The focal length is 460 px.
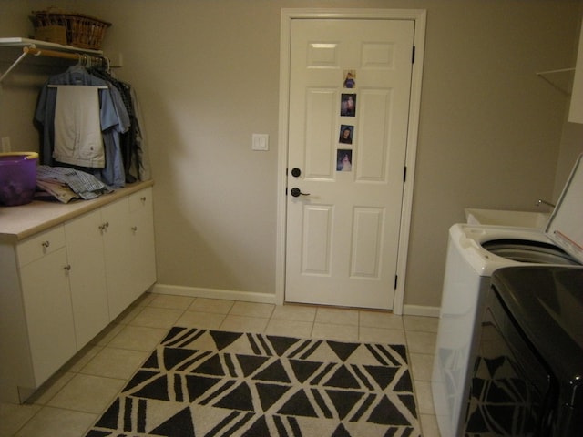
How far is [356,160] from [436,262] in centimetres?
92

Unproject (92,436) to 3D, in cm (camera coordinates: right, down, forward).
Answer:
(-91, 100, 209)

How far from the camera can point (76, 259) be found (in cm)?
248

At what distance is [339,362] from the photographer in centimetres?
271

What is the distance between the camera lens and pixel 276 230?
3.31 meters

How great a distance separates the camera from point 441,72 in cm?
289

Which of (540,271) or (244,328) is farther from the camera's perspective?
(244,328)

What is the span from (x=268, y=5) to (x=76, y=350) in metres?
2.38

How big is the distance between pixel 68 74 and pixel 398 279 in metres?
2.56

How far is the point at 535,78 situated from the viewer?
2824 millimetres

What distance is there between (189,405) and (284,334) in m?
0.87

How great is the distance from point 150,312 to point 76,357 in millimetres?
658

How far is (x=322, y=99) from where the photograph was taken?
3039 mm

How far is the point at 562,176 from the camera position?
2.85 m

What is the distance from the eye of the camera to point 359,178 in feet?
10.3

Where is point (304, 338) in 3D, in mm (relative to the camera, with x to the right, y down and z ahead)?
(86, 780, 2980)

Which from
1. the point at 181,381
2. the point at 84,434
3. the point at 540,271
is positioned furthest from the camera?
the point at 181,381

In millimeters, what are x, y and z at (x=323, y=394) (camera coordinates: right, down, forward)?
(171, 932, 2420)

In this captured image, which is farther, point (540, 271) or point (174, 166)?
point (174, 166)

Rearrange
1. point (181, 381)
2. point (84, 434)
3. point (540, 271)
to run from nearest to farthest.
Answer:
point (540, 271) → point (84, 434) → point (181, 381)

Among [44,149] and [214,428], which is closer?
[214,428]

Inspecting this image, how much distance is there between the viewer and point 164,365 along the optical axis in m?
2.64

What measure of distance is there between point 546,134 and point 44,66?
10.6 ft
